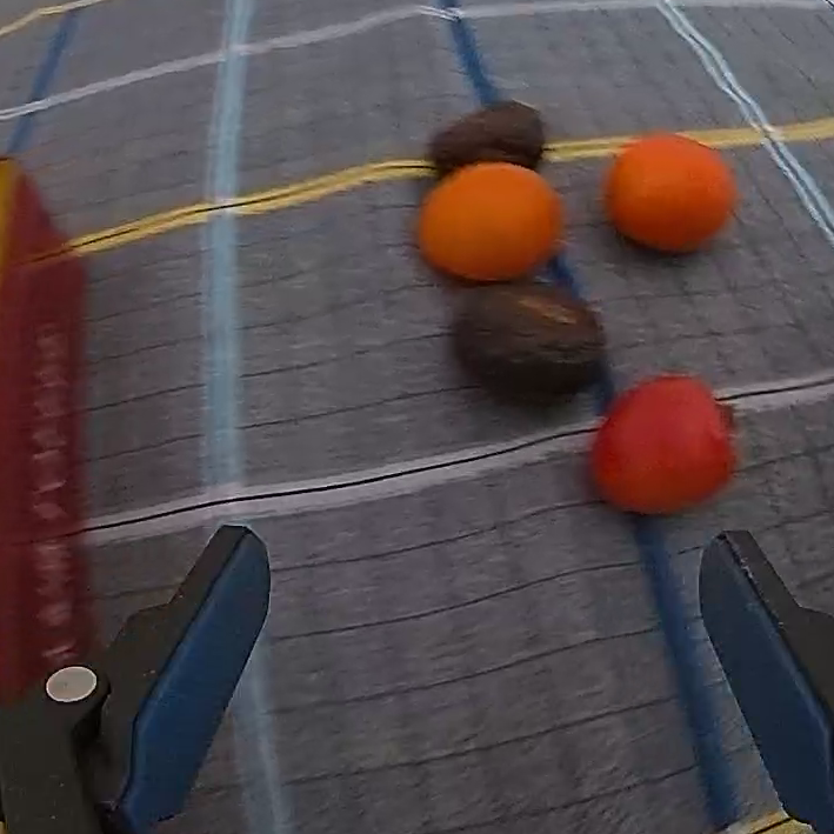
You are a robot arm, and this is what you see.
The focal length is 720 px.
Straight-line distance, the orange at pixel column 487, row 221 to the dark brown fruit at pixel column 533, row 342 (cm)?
4.2 centimetres

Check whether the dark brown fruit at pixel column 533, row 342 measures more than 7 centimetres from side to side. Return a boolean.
false

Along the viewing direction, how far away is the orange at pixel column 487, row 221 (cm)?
19.6 centimetres

